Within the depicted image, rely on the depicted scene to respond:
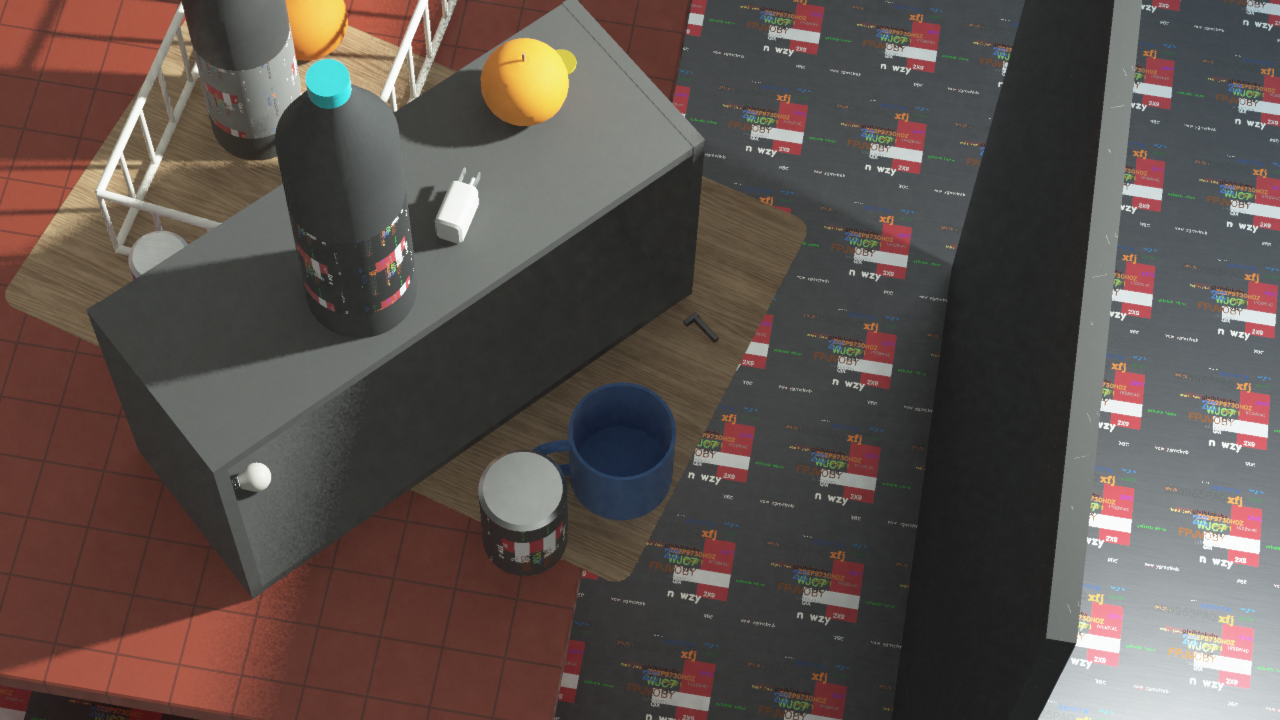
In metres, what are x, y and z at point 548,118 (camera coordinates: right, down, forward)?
(-0.074, -0.195, 2.107)

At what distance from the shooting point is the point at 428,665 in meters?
2.211

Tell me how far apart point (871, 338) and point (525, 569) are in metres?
1.210

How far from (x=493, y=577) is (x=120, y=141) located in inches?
19.96

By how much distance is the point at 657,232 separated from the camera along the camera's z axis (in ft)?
7.598

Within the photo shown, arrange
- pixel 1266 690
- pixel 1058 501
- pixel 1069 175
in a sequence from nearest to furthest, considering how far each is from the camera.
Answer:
pixel 1058 501, pixel 1069 175, pixel 1266 690

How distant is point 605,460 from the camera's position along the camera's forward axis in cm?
229.2

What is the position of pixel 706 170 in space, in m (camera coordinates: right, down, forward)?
(0.088, -0.251, 3.458)

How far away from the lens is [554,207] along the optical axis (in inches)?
82.53

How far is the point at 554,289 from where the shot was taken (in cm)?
235.6

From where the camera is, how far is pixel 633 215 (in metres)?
2.343

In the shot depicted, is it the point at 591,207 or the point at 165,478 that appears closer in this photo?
the point at 591,207

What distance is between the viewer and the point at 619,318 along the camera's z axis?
234.5 cm

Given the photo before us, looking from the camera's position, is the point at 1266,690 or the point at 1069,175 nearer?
the point at 1069,175

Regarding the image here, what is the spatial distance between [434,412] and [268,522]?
175 millimetres

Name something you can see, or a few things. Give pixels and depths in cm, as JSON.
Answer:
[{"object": "can", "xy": [524, 512], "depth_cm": 215.5}, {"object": "mug", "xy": [619, 451], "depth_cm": 229.6}]

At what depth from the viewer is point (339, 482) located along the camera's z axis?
2.269 metres

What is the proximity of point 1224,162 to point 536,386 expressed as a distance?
1483mm
